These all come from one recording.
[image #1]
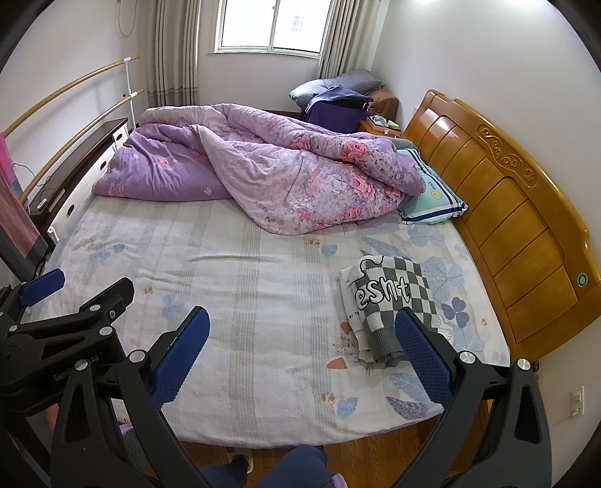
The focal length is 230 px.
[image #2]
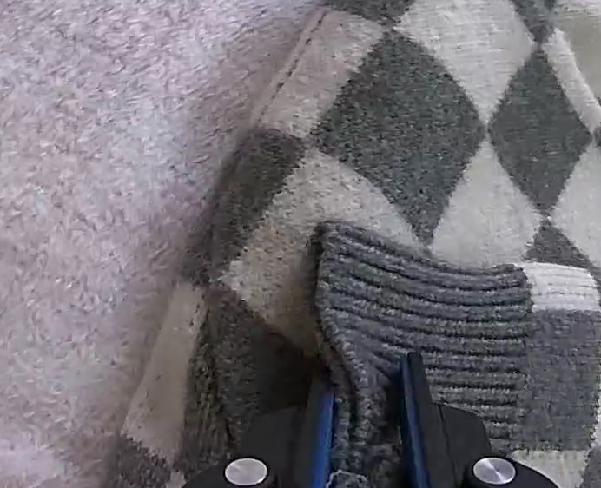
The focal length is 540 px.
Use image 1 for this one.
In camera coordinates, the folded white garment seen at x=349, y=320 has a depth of 68.6 cm.
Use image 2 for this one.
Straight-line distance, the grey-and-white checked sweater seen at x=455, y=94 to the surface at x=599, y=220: 7.9 cm.
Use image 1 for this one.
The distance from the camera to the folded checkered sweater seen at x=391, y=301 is 62.0 cm.
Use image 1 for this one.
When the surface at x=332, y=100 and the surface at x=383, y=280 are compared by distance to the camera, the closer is the surface at x=383, y=280.
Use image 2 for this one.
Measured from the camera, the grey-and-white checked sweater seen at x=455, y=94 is 14.3 cm away.
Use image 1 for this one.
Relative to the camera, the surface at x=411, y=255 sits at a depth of 92.1 cm.
